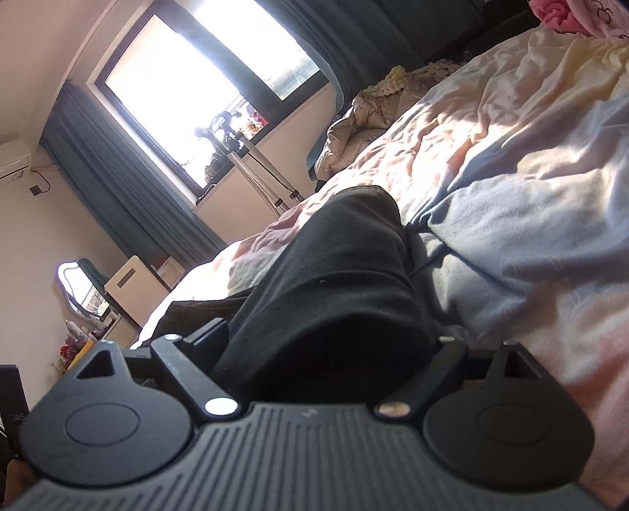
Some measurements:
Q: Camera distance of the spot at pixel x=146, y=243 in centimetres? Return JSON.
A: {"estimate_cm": 196}
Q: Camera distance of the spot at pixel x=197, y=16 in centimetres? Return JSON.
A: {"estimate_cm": 141}
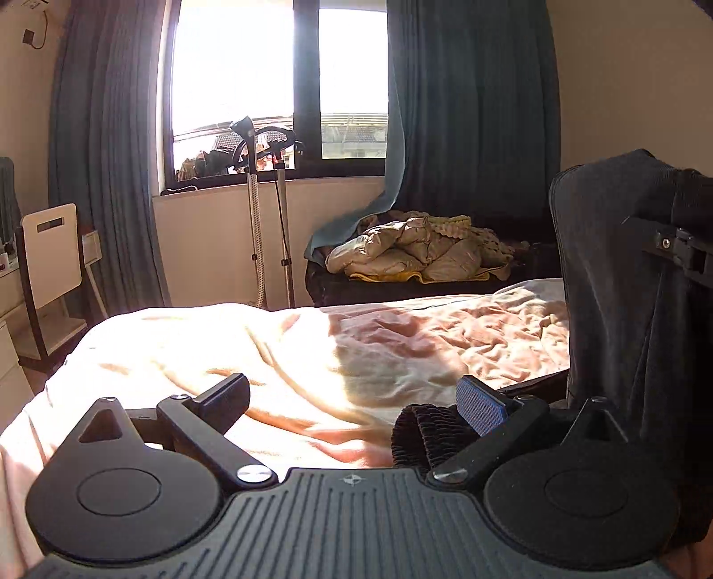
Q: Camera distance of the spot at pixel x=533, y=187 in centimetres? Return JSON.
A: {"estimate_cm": 181}
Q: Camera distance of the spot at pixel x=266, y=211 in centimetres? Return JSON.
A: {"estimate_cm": 153}
